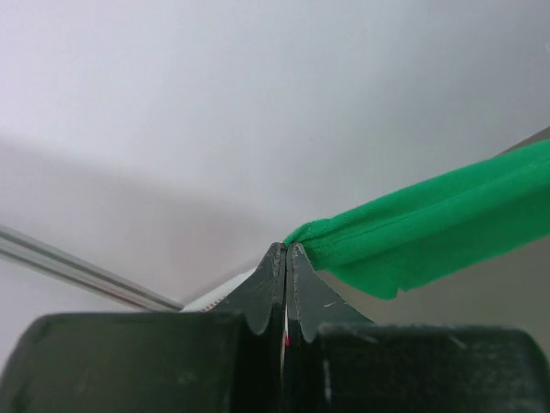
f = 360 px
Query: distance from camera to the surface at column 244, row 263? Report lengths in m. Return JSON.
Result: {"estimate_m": 0.699}
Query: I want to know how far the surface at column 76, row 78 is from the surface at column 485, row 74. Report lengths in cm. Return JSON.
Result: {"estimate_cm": 53.1}
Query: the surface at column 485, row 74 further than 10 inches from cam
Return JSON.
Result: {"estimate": true}
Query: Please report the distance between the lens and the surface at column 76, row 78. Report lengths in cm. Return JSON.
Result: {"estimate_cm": 39.1}
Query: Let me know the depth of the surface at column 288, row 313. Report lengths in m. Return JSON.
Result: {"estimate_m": 0.082}
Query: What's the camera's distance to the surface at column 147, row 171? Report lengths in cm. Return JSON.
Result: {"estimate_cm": 49.8}
